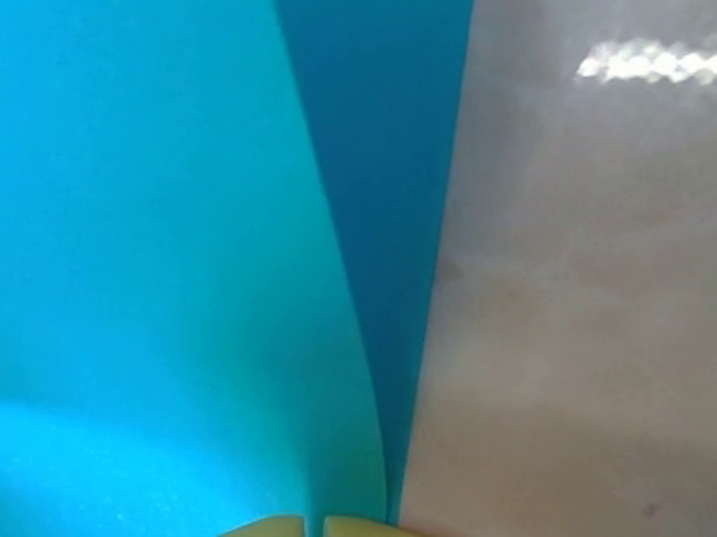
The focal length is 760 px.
The spot at (155, 79) closer than the spot at (129, 385)? True or false?
True.

The spot at (513, 107) closer than the spot at (155, 218)? True or false?
True.

Compute the depth of the spot at (396, 383) in camera coordinates. No need to be exact.
79 mm.

